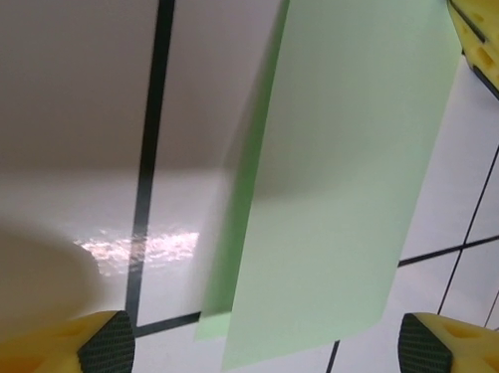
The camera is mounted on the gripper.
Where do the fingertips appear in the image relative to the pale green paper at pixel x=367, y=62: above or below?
below

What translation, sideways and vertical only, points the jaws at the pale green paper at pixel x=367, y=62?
right by 3.3 centimetres, then up by 5.1 centimetres

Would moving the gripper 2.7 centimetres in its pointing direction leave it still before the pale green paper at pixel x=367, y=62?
yep

